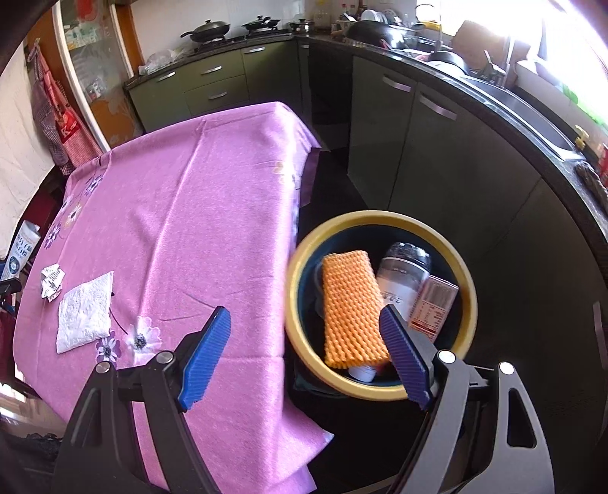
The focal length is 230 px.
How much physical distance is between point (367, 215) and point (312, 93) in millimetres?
1388

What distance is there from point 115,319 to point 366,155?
98.8 centimetres

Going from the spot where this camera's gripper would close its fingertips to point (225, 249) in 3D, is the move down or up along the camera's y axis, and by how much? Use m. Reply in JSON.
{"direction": "up", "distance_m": 0.038}

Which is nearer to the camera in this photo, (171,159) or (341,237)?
(341,237)

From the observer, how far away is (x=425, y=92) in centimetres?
43.1

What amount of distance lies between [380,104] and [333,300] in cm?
72.1

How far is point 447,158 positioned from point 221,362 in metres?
0.60

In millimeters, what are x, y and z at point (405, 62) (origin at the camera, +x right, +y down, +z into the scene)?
(283, -516, 436)

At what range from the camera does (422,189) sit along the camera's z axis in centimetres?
61.1

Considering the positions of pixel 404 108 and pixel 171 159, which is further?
pixel 404 108

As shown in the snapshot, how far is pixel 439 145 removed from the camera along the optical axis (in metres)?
0.47

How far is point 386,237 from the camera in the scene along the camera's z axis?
0.31 m

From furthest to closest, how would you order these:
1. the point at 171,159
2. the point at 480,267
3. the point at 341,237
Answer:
the point at 480,267 > the point at 171,159 > the point at 341,237

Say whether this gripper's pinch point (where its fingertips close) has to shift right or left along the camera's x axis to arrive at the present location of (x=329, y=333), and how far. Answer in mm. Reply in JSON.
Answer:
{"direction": "right", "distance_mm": 27}

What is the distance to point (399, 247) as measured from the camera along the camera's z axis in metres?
0.27

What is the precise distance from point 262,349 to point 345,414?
716 millimetres

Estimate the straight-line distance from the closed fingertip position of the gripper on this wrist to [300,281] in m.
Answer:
0.14

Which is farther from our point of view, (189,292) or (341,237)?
(341,237)

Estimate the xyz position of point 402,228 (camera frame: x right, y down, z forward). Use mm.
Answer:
(135, -30, 295)

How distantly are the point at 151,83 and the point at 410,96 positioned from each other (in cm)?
166.2

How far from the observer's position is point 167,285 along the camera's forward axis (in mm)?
208

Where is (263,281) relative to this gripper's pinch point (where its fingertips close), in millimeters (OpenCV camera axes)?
(-35, -10, 74)

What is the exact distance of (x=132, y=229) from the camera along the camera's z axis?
0.842 ft

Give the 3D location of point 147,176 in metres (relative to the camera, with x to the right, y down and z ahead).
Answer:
(-0.263, -0.126, 0.323)

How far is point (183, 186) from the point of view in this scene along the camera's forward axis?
290mm

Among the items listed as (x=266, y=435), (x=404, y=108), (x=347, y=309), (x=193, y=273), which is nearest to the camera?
(x=266, y=435)

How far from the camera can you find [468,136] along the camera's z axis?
363mm
